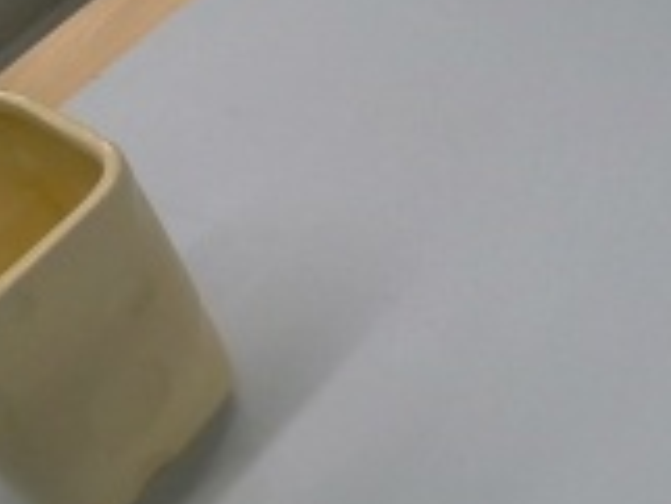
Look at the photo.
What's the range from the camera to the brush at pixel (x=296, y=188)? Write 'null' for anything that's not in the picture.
null
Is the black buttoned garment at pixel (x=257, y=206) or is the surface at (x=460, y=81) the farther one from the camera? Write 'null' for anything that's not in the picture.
null
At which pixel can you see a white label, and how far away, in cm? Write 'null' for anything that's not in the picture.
null
